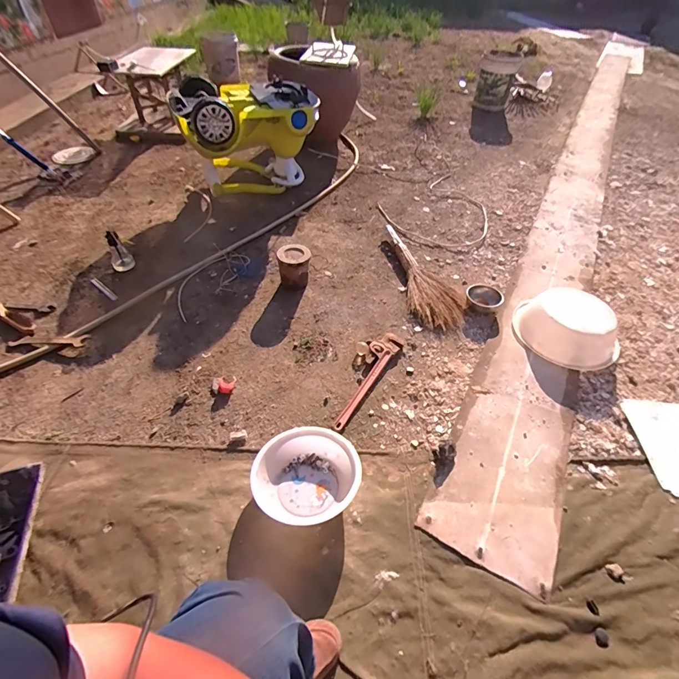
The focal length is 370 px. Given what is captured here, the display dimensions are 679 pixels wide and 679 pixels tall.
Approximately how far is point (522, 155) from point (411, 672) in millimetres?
2513

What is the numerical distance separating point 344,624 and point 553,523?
519 millimetres

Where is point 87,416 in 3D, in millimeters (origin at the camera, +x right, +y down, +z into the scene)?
(-731, 224, 1060)

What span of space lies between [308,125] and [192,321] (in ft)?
3.32

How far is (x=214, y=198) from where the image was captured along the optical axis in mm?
1834

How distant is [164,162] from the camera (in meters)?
2.20

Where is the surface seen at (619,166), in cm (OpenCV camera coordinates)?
(159.9, -98.7, 209.0)

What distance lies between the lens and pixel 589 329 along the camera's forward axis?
1.11 metres

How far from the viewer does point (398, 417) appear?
1.07 meters

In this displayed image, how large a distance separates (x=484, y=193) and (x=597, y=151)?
0.94 meters

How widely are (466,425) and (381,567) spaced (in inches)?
17.53

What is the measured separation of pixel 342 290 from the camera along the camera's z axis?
4.745 ft

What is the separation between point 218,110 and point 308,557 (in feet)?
5.21

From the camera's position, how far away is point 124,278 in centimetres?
150.0

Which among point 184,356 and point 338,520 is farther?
point 184,356

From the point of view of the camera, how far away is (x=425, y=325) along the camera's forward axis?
4.259ft

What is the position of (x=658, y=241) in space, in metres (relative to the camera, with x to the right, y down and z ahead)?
(1.436, -0.443, 1.645)

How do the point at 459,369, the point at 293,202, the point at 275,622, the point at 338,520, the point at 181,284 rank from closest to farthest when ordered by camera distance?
the point at 275,622
the point at 338,520
the point at 459,369
the point at 181,284
the point at 293,202

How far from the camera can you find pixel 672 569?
2.598 ft

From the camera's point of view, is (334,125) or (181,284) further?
(334,125)

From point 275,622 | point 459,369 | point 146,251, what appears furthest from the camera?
point 146,251

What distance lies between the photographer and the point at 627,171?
2063 mm
